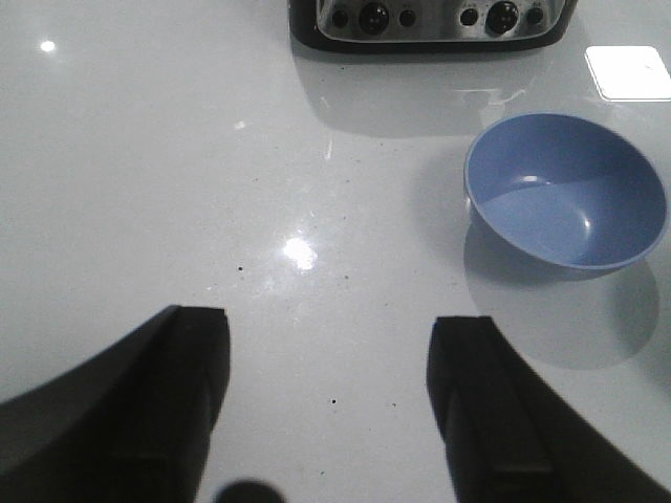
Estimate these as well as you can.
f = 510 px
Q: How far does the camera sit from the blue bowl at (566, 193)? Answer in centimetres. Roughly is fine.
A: around 41 centimetres
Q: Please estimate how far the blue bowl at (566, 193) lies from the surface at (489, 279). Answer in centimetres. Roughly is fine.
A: around 10 centimetres
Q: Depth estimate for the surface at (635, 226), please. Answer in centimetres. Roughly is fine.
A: around 36 centimetres
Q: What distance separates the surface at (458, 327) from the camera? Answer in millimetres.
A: around 107 millimetres
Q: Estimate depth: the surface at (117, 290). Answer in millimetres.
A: around 366 millimetres
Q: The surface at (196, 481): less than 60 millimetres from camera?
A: no
